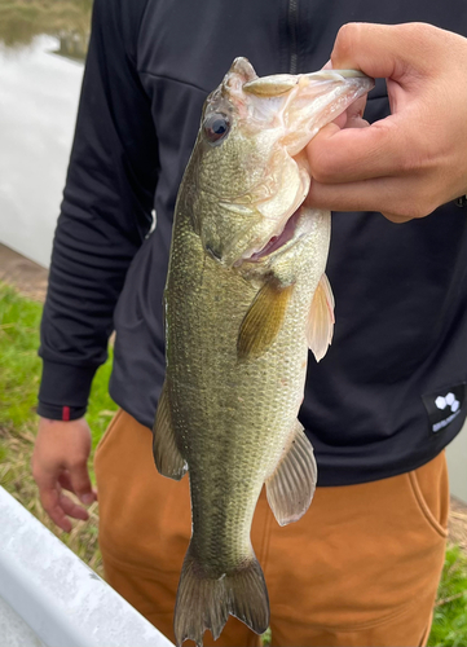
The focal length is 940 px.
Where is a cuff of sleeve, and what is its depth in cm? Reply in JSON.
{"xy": [65, 391], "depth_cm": 105.5}
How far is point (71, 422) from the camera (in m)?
1.059
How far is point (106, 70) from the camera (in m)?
0.940
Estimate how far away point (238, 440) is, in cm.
76.2
